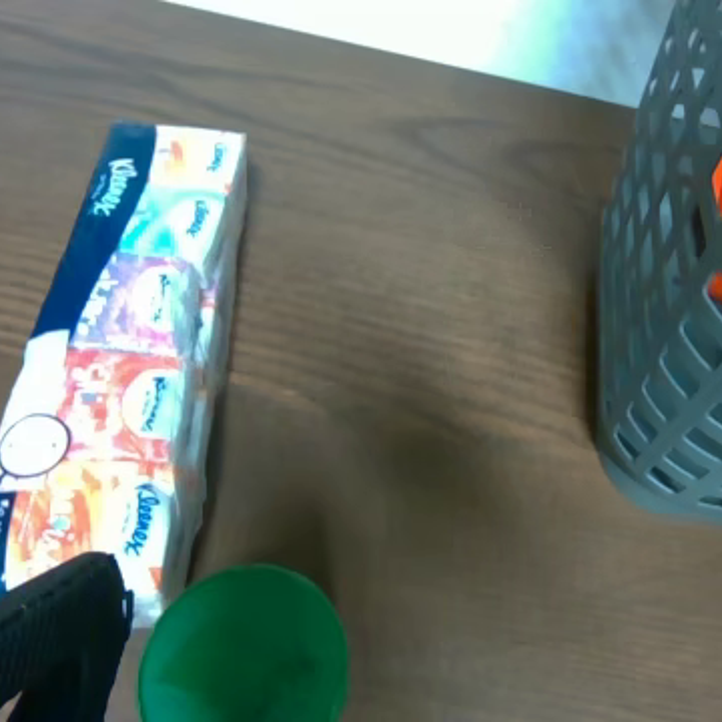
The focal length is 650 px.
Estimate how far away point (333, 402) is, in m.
0.358
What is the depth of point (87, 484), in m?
0.255
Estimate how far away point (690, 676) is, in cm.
31.2
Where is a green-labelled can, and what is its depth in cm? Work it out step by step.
Position in the image: (245, 662)
Edges: (149, 643), (345, 643)
Apparent size = 345 - 149 = 196 px
True size: about 6.2 cm
Distance from the camera = focal length * true size / apparent size = 650 * 6.2 / 196 = 20.6 cm
